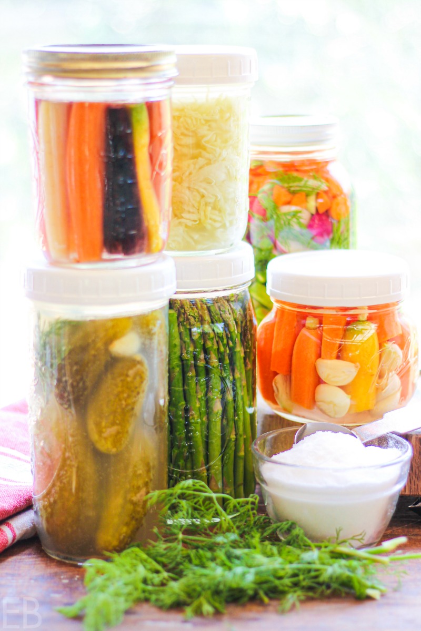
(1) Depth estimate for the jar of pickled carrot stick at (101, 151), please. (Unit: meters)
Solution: Approx. 0.691 meters
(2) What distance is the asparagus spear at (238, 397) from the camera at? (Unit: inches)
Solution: Approx. 31.4 inches
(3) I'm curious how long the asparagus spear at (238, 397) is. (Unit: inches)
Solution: Approx. 5.2 inches
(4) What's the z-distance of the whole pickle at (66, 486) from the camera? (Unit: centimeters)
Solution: Approx. 73.1 centimeters
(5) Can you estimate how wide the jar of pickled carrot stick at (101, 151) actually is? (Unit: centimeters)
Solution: Approx. 8.1 centimeters
